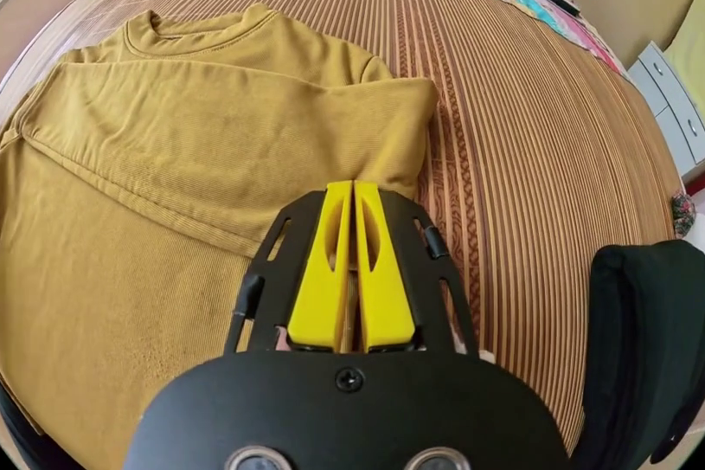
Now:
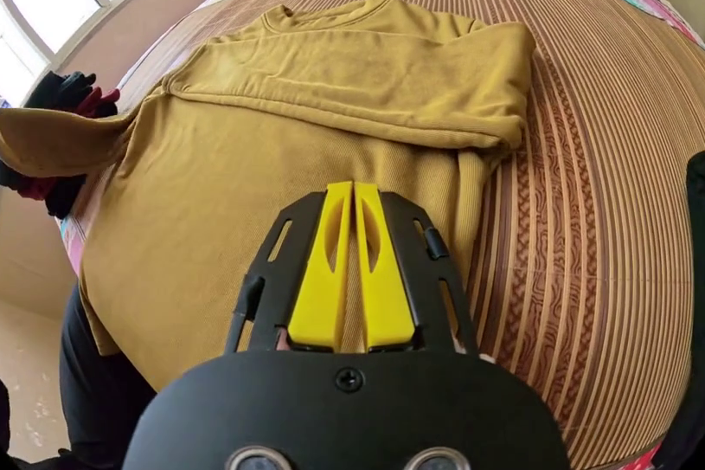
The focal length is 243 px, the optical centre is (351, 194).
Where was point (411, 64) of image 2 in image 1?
[281, 125]
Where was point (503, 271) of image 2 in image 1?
hidden
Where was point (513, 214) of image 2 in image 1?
hidden
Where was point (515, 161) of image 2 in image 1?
hidden
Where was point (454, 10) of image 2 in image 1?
[356, 31]
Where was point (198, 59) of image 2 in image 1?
[52, 84]
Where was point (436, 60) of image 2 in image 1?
[314, 118]
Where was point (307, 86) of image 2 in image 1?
[148, 161]
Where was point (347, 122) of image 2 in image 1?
[195, 229]
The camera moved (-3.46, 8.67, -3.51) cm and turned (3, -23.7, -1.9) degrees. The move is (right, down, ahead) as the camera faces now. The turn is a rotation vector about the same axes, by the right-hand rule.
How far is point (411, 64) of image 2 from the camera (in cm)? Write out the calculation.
Same point in image 1: (281, 125)
Lens distortion: too large to triangulate
Depth by eye ≈ 21.0 cm
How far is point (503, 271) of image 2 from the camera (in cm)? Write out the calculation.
Same point in image 1: hidden, so can't triangulate
Depth by eye ≈ 13.0 cm
